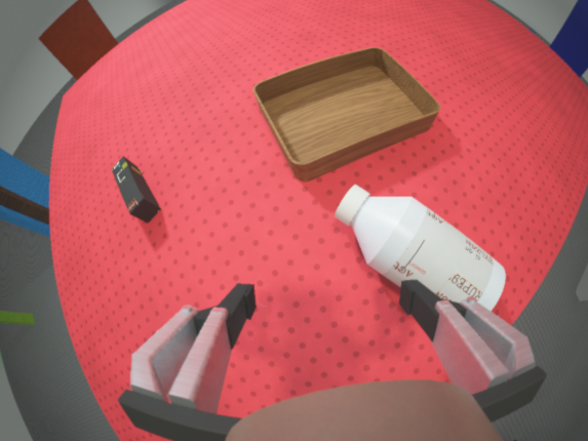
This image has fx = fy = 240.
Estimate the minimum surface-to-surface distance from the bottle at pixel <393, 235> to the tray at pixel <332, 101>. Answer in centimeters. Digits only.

4

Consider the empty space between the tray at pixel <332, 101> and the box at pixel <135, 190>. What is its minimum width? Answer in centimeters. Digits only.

15

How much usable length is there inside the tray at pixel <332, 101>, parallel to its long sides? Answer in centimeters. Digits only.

16

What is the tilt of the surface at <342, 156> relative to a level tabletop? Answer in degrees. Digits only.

90

